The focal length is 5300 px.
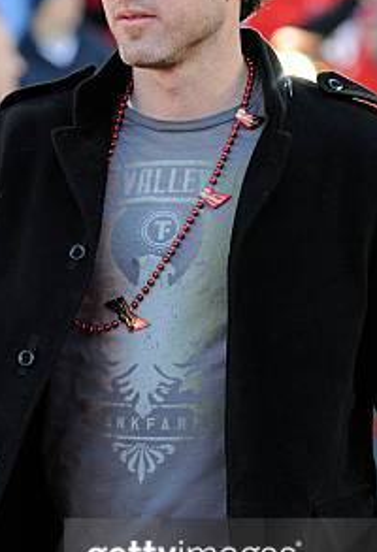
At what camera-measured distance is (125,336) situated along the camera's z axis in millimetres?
7085

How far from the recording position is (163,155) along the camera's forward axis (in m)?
7.22

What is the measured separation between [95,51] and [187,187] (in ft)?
63.1

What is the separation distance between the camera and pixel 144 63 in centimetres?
706

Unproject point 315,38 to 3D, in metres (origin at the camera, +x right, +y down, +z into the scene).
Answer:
(0.49, -0.92, 20.48)

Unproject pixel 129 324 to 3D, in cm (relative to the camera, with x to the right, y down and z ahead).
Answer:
(-8, 7, 708)

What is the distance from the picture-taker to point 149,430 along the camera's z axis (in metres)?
7.00

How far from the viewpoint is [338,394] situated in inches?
276

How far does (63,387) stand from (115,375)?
0.09 metres

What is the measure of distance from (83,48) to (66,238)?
1920cm

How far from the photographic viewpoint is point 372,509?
7232 mm

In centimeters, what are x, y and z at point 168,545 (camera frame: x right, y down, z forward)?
(-3, 35, 692)

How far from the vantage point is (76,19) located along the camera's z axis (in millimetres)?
26074

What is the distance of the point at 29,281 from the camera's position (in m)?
7.06

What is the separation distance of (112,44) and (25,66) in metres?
1.87

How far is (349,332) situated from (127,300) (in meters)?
0.31

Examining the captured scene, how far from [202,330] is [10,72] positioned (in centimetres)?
1204

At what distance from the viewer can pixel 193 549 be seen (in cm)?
692
